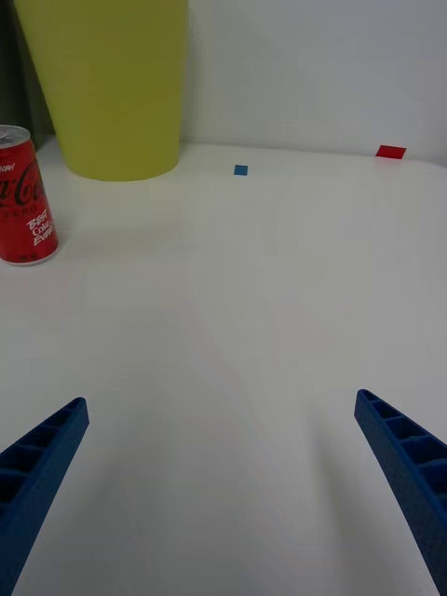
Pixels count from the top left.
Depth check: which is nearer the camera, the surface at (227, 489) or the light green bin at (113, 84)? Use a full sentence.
Looking at the surface at (227, 489) and the light green bin at (113, 84), what sits nearer the lens is the surface at (227, 489).
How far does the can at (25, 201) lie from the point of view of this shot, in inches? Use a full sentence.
From the lens, the can at (25, 201) is about 11.2 inches away.
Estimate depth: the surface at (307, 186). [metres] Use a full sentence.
Along the camera's viewing axis, the surface at (307, 186) is 0.498 metres out.
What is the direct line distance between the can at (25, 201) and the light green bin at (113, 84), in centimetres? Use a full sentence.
Measured point to point, the can at (25, 201) and the light green bin at (113, 84) are 19.2 centimetres apart.
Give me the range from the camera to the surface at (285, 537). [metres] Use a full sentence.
From the lens, the surface at (285, 537) is about 0.172 metres away.
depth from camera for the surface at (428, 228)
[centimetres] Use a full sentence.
Seen from the camera, the surface at (428, 228) lies at a depth of 42.7 centimetres.
